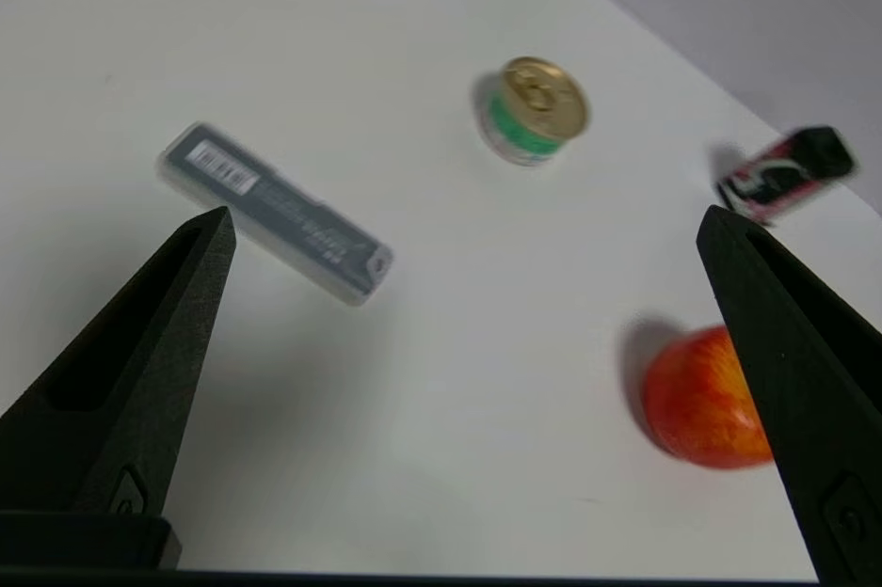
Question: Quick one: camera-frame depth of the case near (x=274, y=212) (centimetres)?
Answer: roughly 31.0 cm

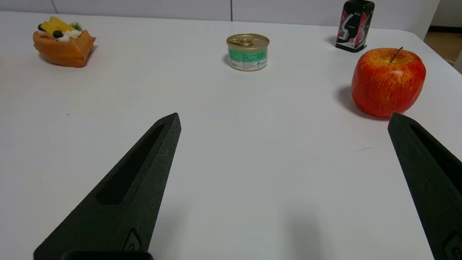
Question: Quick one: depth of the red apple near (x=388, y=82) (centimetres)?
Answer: roughly 28.9 cm

